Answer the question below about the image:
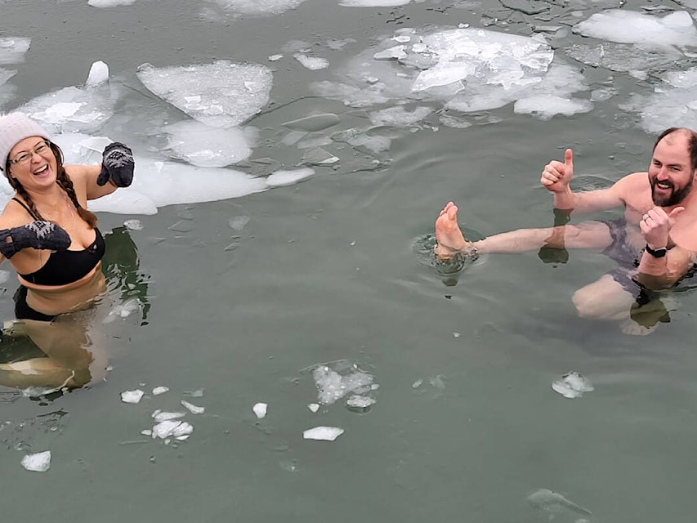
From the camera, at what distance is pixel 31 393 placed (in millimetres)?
3810

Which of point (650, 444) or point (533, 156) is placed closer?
point (650, 444)

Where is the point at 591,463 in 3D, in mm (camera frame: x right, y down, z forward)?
(1018, 848, 3349)

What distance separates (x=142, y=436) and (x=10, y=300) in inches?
52.4

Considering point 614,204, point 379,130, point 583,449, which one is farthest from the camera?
point 379,130

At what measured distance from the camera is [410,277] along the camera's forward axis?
4.40 meters

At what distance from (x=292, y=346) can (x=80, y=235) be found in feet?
3.99

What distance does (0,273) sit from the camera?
4.58 m

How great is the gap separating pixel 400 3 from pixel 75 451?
17.4 ft

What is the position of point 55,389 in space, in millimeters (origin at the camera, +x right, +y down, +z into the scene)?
(-1403, 612, 3833)

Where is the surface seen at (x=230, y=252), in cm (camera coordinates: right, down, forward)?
(-69, -5, 467)

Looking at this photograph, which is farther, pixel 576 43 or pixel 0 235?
pixel 576 43

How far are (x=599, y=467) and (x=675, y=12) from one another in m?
4.88

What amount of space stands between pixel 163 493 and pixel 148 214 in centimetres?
213

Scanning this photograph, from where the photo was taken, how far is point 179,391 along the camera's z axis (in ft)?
12.5

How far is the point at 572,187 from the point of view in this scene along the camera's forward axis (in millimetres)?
4959

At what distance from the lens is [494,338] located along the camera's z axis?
13.2 feet

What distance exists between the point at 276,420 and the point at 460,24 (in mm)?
4465

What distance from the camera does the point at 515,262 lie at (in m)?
4.50

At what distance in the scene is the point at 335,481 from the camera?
3338 mm

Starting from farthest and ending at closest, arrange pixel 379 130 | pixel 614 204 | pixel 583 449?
pixel 379 130 > pixel 614 204 > pixel 583 449

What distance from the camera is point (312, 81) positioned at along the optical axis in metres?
6.23

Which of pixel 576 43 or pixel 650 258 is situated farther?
pixel 576 43
